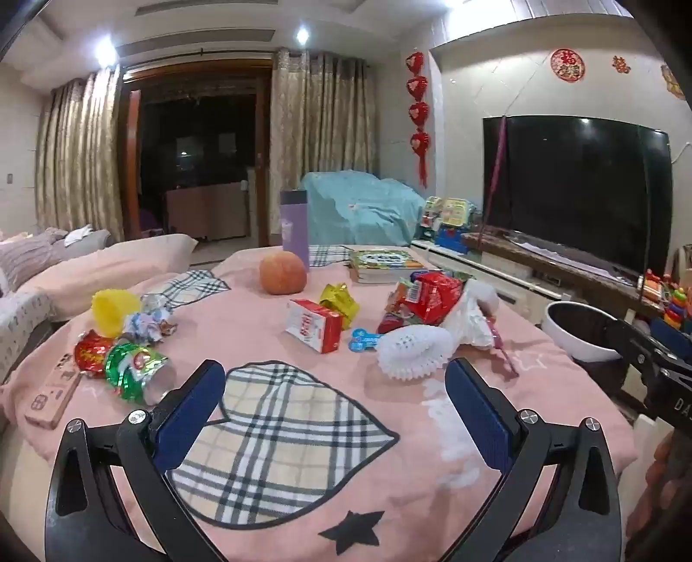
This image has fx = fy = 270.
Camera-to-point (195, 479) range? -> 14.8 centimetres
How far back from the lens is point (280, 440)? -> 20.1 centimetres
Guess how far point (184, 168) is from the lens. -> 301.5 centimetres
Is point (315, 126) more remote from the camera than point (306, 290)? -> Yes
